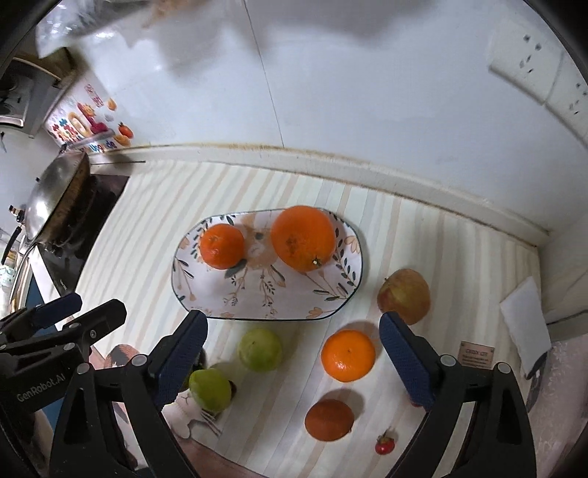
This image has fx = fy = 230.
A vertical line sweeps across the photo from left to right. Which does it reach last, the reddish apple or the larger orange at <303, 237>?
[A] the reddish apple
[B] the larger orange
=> [A]
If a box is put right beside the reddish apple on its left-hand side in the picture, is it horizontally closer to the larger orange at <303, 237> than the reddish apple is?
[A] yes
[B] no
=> [A]
